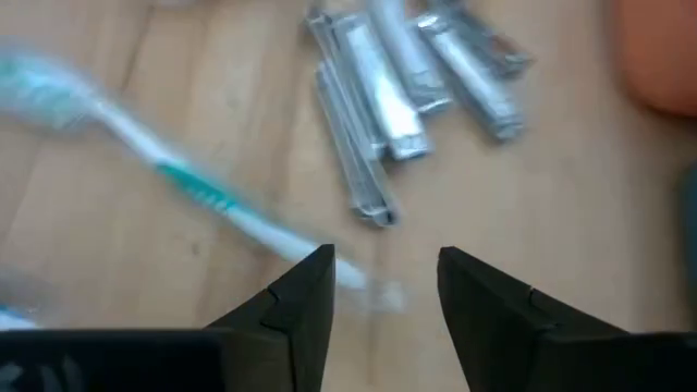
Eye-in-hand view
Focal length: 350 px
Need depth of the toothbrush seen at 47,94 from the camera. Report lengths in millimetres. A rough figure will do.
135 mm.
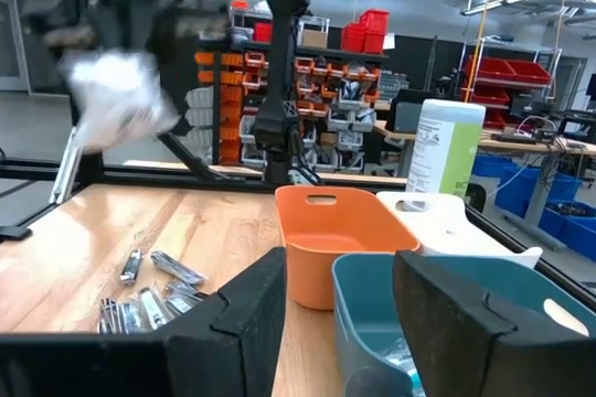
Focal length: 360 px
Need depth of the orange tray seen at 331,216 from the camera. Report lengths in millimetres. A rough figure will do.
545 mm.
